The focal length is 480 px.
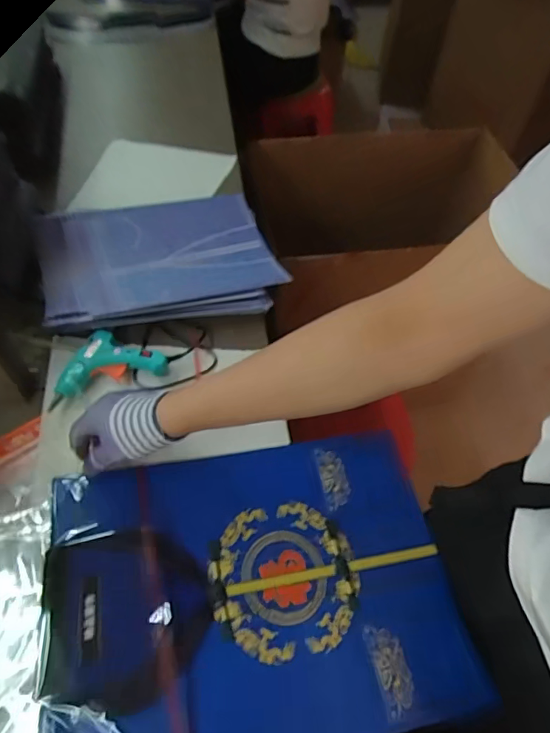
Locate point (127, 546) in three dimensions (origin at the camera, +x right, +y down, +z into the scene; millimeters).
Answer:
(-145, 177, 468)

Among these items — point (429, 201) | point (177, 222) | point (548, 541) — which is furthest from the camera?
point (429, 201)

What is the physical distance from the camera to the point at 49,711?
0.370 metres

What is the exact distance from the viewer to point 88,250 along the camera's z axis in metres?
0.700

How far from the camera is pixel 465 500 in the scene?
1.666 feet

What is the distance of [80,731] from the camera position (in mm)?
367

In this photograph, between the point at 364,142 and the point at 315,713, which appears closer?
the point at 315,713

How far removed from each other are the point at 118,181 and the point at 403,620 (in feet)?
3.157

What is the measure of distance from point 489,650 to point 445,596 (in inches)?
2.24

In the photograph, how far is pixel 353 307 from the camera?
0.360m

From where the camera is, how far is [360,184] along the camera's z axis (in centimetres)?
150.3

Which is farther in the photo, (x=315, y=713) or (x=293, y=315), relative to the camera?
(x=293, y=315)

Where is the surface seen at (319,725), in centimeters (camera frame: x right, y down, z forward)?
(3.8, 30.6, 40.5)

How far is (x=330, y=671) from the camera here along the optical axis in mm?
432

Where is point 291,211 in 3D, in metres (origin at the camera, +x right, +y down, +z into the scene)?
(0.055, -0.516, 1.588)

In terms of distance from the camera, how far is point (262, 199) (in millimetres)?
1598

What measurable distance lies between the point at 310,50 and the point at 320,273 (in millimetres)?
1664

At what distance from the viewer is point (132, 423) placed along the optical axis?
44.2cm

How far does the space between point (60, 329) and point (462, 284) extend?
0.503m

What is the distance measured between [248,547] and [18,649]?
225 millimetres

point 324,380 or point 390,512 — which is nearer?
point 324,380

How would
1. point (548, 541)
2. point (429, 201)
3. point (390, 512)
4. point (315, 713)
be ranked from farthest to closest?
1. point (429, 201)
2. point (390, 512)
3. point (315, 713)
4. point (548, 541)

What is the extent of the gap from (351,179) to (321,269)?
0.714 meters
